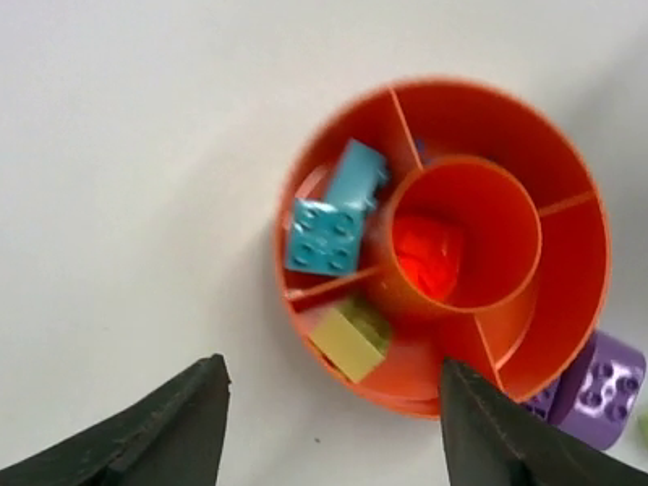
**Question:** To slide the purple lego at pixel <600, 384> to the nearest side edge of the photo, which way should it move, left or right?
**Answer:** Right

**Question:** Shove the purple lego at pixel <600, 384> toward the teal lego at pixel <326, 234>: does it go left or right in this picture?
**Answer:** Left

